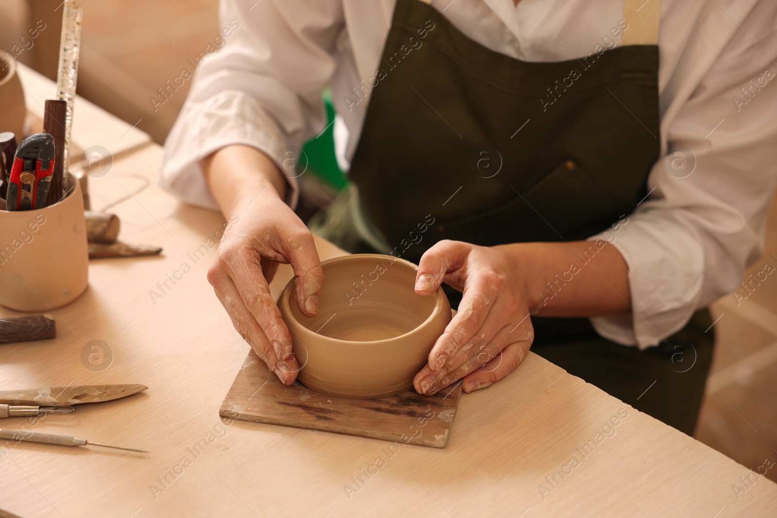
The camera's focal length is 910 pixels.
Please tell me the depth of the wooden handled tool located at x=58, y=136 as seen from the camera. Tell me briefly.

735 millimeters or so.

What is the distance between the red handled tool located at x=31, y=173 and the wooden block located at x=340, y=411, measured point to point? Tell me briefly.

~305 millimeters

Which one is farther, camera-wise: the spot at x=495, y=184 or the red handled tool located at x=31, y=173? Tell me briefly.

Looks like the spot at x=495, y=184.

Give the depth of the unfinished clay bowl relative to the camera. Tell me briefly.

Its depth is about 773 millimeters.

How far does the spot at x=664, y=13 lie from the point of view of this shot? Tell me briefly.

Close to 809 millimeters.

What is the depth value of the wooden block located at x=340, y=411? Tell me briefly.

Its depth is about 684 millimeters.

Where along the depth axis is the spot at x=42, y=442, counting from the camera? Tell me briefly.

It's 659 millimeters away.

What depth would a depth sensor at the camera report for the spot at x=542, y=417? Tell me briefly.

Roughly 690 millimeters.

